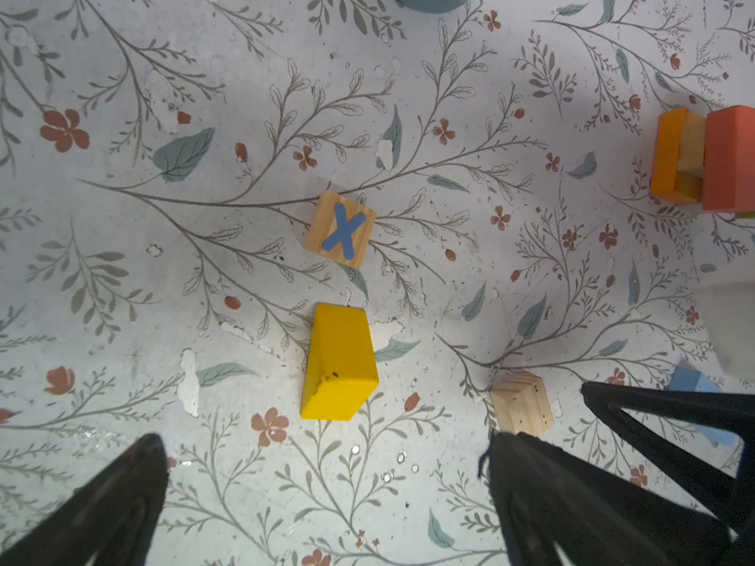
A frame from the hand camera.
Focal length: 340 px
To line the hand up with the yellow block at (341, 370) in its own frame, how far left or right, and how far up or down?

Right by 0.6 centimetres; down by 3.0 centimetres.

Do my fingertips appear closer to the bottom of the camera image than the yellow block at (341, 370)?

Yes.

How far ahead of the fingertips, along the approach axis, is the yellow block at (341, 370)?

About 6.2 centimetres.

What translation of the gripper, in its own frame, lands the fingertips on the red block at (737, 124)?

Right by 25.6 centimetres; up by 6.1 centimetres; forward by 16.1 centimetres.

